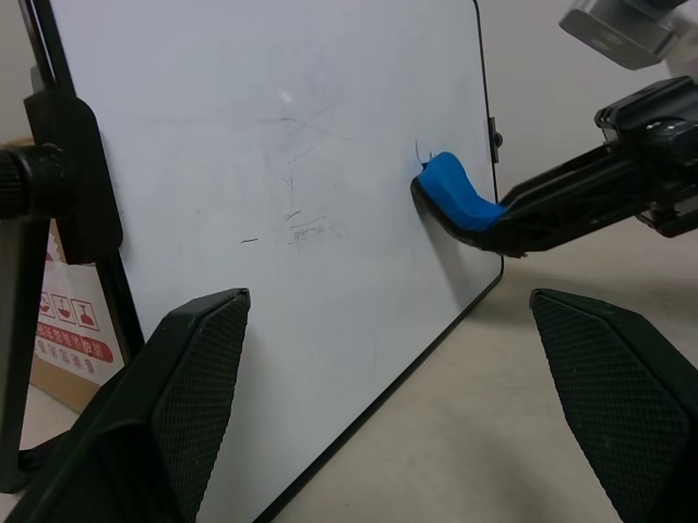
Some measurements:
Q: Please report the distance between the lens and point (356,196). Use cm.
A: 16.7 cm
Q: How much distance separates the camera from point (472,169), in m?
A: 0.266 m
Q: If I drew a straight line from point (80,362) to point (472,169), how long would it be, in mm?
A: 227 mm
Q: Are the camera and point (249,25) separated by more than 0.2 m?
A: nope
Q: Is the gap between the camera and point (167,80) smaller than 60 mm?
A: nope
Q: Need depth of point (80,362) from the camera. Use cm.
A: 15.0 cm
